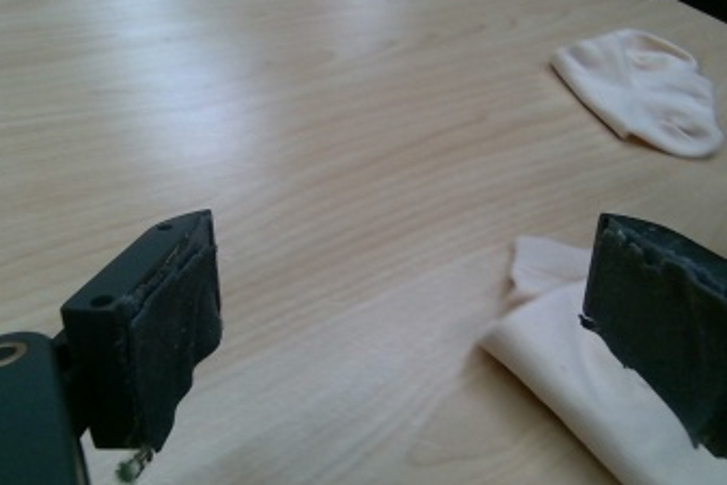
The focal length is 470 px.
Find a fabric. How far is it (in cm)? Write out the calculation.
Position in the image: (631, 74)
Opposite edges: (596, 39), (709, 151)
Size in pixels = sqrt((709 - 596)**2 + (151 - 39)**2) = 159 px
Physical size ~ 10.1 cm
Depth = focal length * physical size / size in pixels = 470 * 10.1 / 159 = 29.9 cm
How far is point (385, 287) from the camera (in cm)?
17.6
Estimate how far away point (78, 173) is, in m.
0.196
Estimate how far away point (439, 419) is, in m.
0.144
